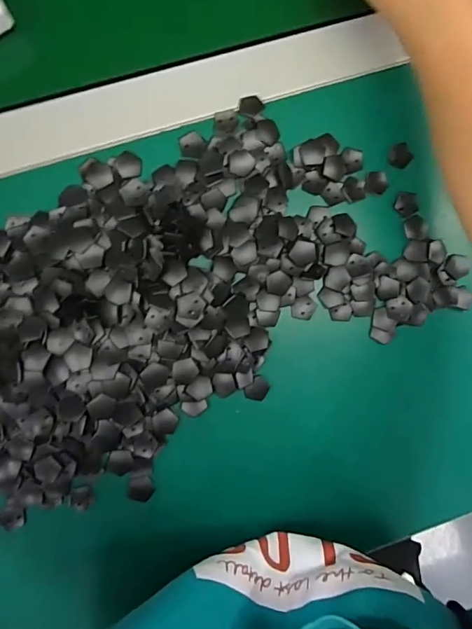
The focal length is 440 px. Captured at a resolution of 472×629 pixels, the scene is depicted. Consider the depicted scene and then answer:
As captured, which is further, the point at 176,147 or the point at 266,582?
the point at 176,147

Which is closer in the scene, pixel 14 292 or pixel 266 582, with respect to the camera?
pixel 266 582

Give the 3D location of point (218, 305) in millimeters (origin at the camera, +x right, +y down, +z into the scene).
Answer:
(-12, -7, 314)

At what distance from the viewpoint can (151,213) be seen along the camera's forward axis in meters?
0.299

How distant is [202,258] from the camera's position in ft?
1.048

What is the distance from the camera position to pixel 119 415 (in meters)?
0.303

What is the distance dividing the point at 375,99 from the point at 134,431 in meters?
0.303

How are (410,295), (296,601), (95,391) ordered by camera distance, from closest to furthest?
(296,601), (95,391), (410,295)

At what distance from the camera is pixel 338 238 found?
324 millimetres

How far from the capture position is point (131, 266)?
0.970 feet

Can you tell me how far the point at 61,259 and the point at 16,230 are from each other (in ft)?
0.127

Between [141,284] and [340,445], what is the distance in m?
0.195

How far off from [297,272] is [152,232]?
106 mm

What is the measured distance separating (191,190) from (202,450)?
18.9cm

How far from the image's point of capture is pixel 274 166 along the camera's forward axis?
31.8cm

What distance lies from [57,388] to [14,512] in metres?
0.098

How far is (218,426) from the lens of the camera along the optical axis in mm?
325

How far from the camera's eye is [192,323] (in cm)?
30.3

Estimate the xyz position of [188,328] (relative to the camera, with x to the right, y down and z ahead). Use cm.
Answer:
(-3.3, 1.0, 30.3)

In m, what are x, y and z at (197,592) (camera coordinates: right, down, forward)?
(-0.020, 0.146, 0.230)

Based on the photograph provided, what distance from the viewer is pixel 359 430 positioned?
344mm

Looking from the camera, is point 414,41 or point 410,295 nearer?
point 414,41

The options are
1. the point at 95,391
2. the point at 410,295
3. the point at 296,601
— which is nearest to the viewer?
the point at 296,601
